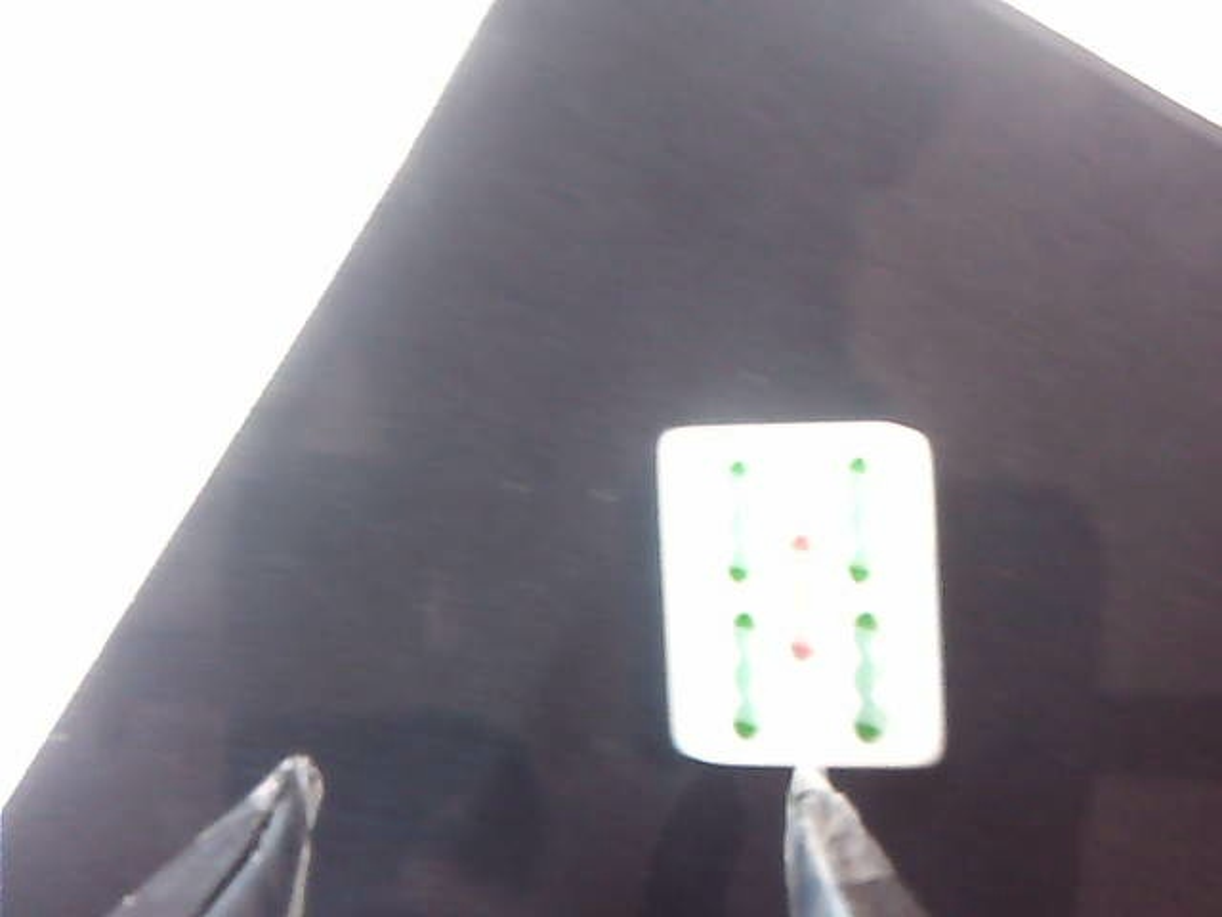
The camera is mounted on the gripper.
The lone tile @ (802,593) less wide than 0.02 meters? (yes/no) no
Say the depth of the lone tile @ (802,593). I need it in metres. 0.116
